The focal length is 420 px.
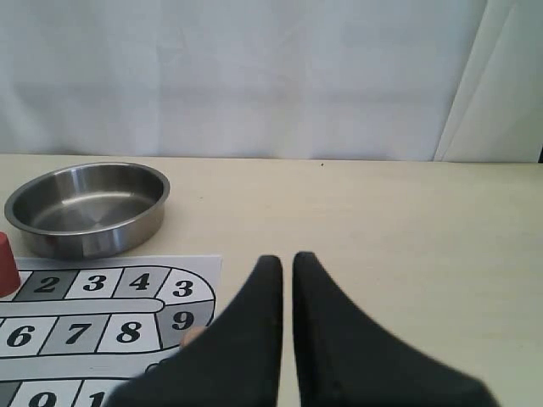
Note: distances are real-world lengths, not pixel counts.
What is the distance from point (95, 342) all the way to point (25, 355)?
0.05m

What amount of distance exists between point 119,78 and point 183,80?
0.327 ft

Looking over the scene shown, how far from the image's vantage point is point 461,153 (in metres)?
0.71

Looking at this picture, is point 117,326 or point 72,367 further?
point 117,326

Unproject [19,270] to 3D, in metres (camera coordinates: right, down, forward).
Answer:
(-0.263, 0.087, 0.440)

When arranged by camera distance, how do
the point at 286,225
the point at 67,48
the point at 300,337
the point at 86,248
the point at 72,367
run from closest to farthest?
1. the point at 300,337
2. the point at 72,367
3. the point at 86,248
4. the point at 286,225
5. the point at 67,48

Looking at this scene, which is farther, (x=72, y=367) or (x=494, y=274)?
(x=494, y=274)

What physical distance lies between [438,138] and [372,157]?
4.34 inches

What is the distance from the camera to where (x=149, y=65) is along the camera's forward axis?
0.65 meters

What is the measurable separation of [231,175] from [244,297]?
572 mm

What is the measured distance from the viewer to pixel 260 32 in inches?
24.46

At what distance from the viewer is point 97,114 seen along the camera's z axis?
686 mm

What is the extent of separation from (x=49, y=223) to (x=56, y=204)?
3.7cm

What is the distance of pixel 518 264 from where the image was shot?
1.567 ft

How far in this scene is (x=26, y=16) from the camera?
0.61 metres

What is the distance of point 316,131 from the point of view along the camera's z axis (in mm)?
700

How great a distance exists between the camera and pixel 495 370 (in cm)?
34.9

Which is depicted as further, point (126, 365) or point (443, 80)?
point (443, 80)

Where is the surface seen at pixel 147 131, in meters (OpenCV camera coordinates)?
(-0.206, -0.094, 0.699)

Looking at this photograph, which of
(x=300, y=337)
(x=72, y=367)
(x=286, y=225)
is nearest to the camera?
(x=300, y=337)

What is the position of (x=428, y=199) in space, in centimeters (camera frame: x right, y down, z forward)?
(22.7, 1.8, 60.7)

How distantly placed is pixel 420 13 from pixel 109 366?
591 millimetres

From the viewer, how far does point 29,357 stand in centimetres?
34.6
